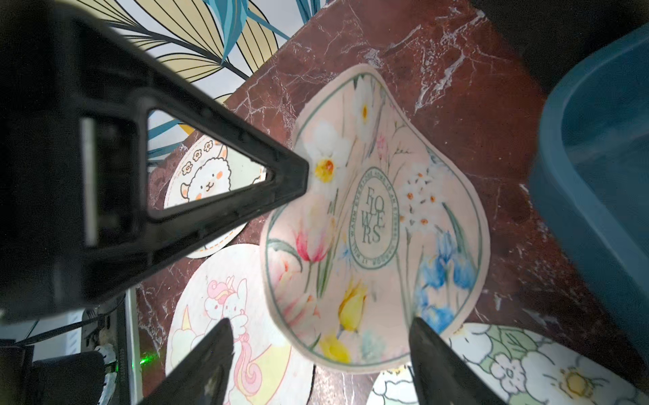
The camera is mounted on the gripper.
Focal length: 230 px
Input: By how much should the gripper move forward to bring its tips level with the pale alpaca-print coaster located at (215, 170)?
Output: 23.0 centimeters
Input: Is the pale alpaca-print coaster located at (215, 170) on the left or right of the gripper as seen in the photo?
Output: left
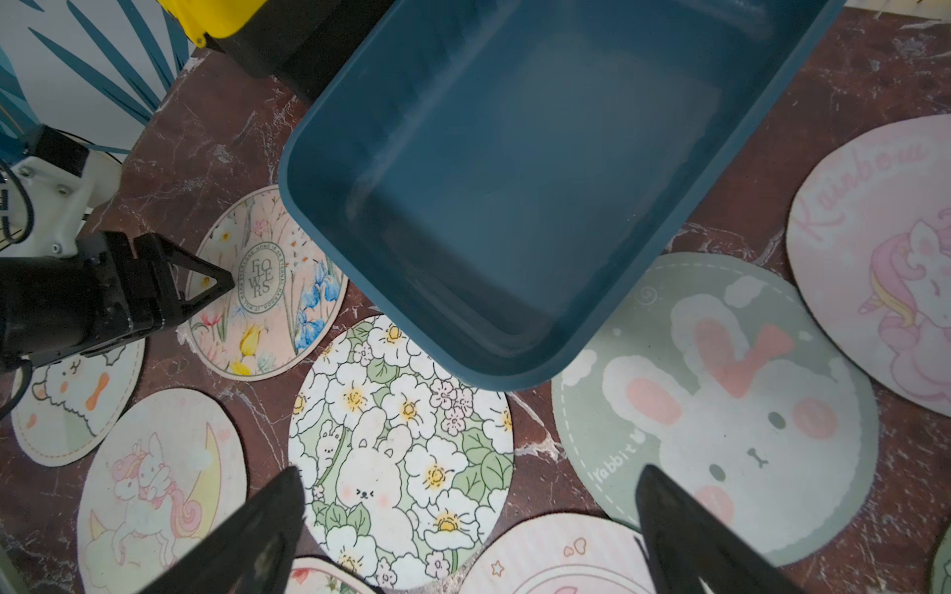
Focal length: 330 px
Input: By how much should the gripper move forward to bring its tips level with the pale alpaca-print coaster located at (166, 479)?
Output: 12.6 centimeters
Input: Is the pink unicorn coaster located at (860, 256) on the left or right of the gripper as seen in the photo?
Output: right
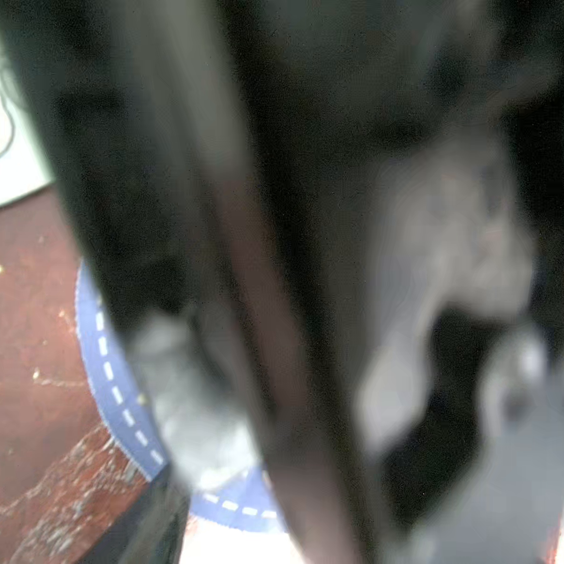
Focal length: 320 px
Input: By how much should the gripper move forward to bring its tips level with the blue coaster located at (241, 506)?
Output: 0.7 centimeters
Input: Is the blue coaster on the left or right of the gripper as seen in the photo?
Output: left
